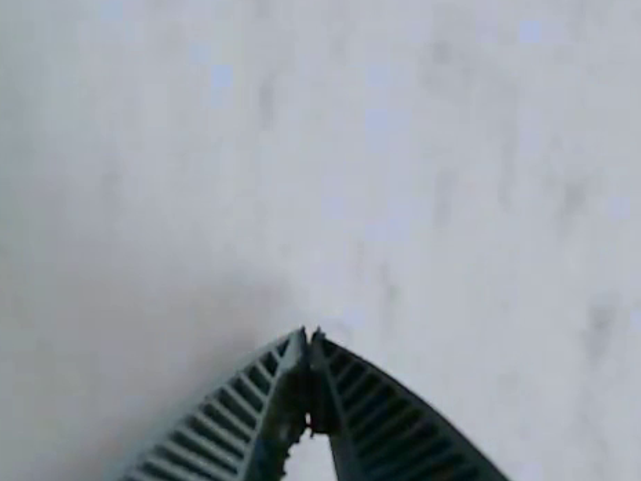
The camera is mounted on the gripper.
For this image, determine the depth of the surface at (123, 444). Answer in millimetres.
Estimated at 148 mm.
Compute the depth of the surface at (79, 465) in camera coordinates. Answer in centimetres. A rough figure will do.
Close to 15 cm.
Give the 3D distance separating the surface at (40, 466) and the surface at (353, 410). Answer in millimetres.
My estimate is 86 mm.
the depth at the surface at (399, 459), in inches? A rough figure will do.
Around 4 in.
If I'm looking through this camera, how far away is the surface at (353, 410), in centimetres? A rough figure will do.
Maybe 10 cm.
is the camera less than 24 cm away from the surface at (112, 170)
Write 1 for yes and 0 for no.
1
